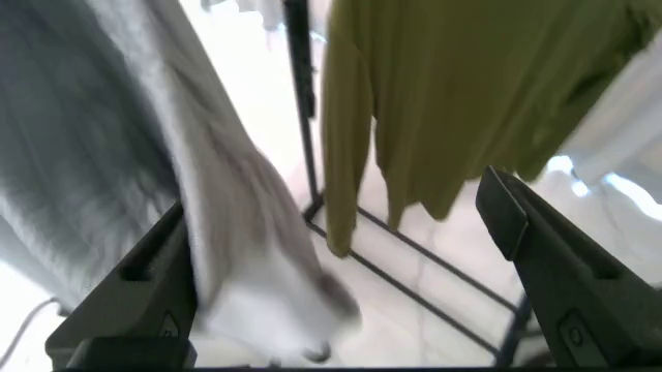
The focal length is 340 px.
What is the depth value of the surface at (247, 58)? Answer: 157.2cm
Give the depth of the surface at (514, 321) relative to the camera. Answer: 97.7cm
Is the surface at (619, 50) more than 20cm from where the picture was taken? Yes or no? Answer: yes
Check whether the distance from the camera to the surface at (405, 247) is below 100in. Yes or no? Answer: yes
